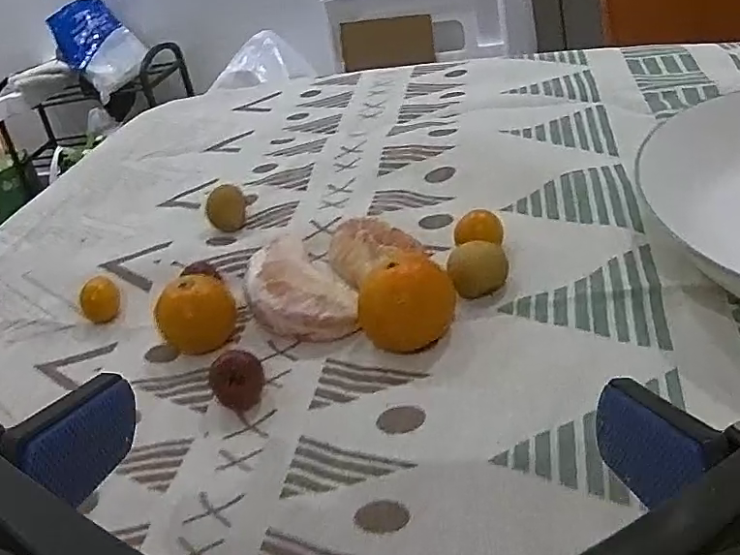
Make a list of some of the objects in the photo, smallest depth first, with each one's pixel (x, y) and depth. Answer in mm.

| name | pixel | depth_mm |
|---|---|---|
| peeled citrus fruit | [407, 303] | 295 |
| green round fruit | [476, 268] | 321 |
| peeled citrus fruit | [195, 314] | 325 |
| peeled citrus fruit | [477, 225] | 347 |
| peeled citrus fruit | [99, 298] | 368 |
| green round fruit | [226, 205] | 421 |

